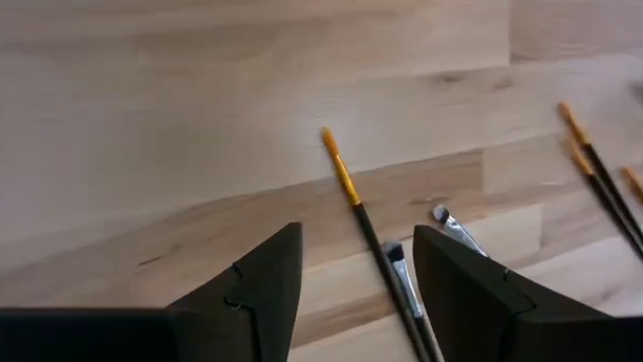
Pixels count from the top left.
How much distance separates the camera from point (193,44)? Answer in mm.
It's 132 millimetres away.

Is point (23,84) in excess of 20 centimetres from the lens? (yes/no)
no

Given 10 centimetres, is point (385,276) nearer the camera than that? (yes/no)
no

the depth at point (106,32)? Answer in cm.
Its depth is about 12.1 centimetres.

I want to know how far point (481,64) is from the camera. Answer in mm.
Point (481,64) sits about 180 millimetres away.

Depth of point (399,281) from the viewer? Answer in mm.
About 190 millimetres.

